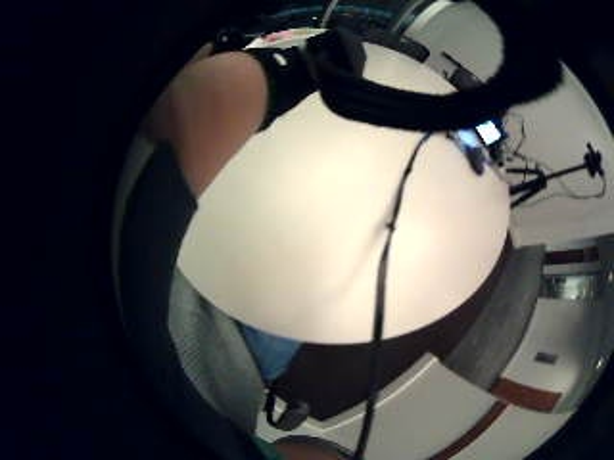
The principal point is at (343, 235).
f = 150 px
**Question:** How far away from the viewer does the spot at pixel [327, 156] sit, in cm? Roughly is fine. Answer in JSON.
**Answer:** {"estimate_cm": 19}

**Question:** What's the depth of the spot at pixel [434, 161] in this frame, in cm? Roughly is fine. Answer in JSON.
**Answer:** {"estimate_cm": 23}

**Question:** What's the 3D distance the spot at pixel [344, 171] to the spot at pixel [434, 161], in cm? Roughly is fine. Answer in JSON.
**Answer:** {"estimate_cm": 19}

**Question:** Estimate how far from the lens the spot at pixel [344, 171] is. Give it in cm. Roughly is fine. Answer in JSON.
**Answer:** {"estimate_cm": 19}

